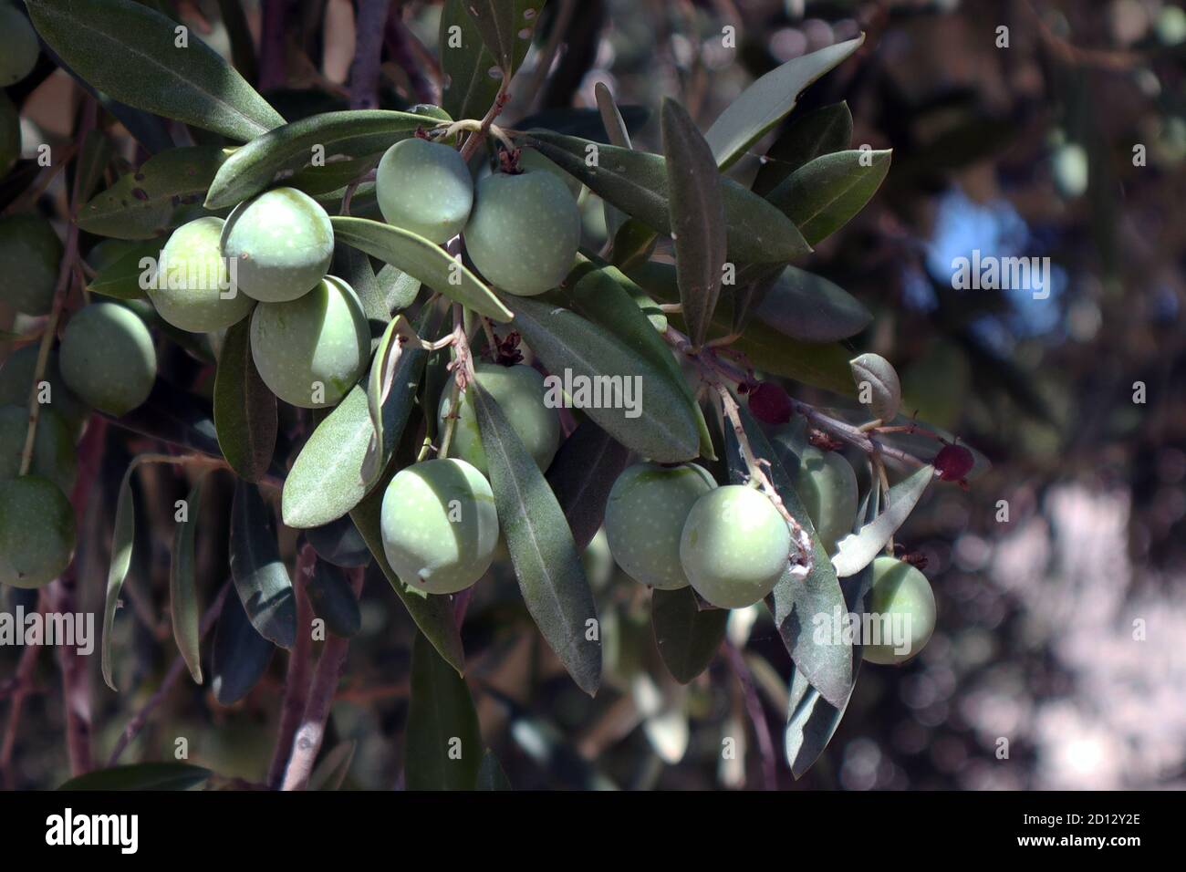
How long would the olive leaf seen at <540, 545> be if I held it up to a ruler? 5.7 centimetres
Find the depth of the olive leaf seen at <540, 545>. 30.8 centimetres
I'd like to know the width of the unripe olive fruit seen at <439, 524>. 1.9 centimetres
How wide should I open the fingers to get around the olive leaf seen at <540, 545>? 1.1 centimetres
